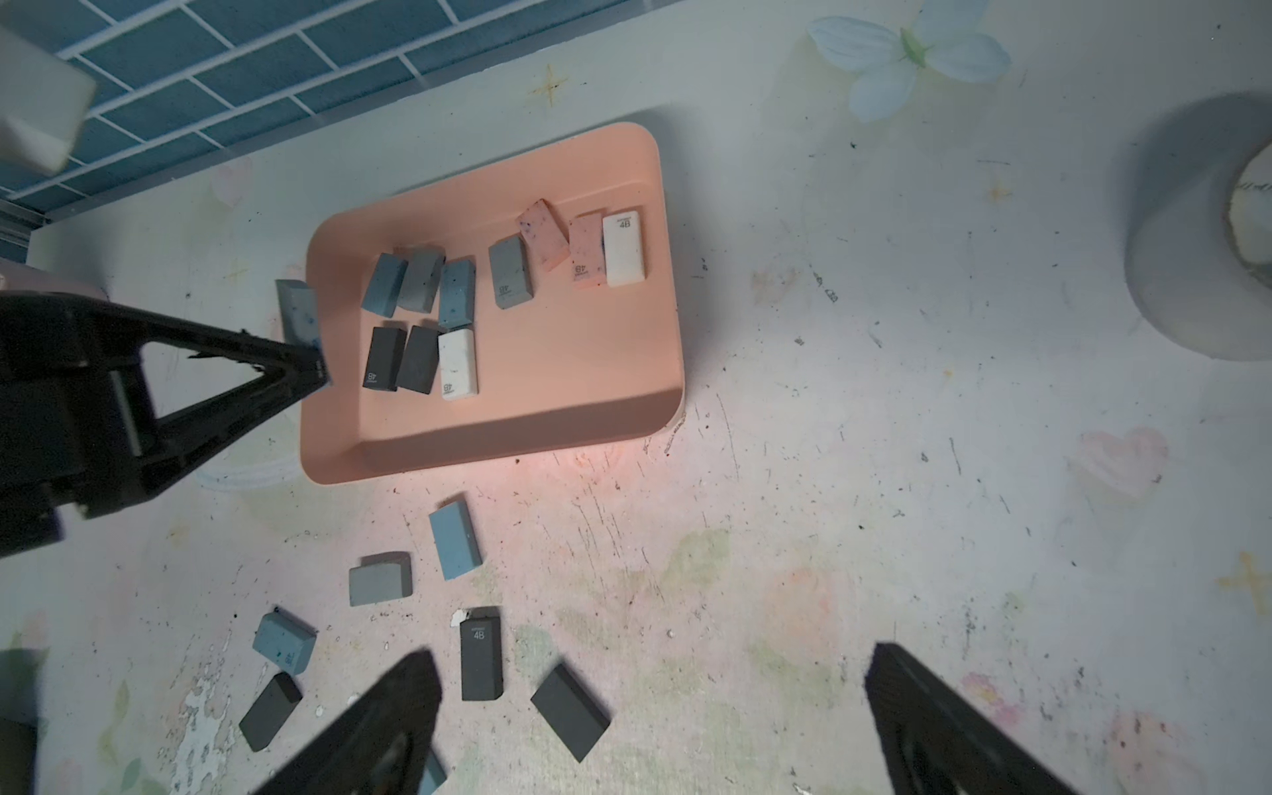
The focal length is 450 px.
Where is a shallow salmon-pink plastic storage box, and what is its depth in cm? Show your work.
Position in the image: (580, 360)
Edge pixels: (459, 175), (502, 456)
Size in the image = sqrt((502 - 459)^2 + (456 - 175)^2) = 284 px
True size: about 19.0 cm
Depth = focal length * true size / size in the image = 450 * 19.0 / 284 = 30.1 cm
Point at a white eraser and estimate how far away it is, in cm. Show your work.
Position in the image: (625, 255)
Edge pixels: (619, 213), (626, 284)
Size in the image = sqrt((626 - 619)^2 + (284 - 213)^2) = 71 px
True size: about 4.7 cm
Depth = focal length * true size / size in the image = 450 * 4.7 / 71 = 29.8 cm
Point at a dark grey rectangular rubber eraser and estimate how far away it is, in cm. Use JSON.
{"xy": [267, 716], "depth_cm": 32.5}
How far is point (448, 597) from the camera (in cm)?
31.1
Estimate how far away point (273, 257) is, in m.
0.413
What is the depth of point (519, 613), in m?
0.296
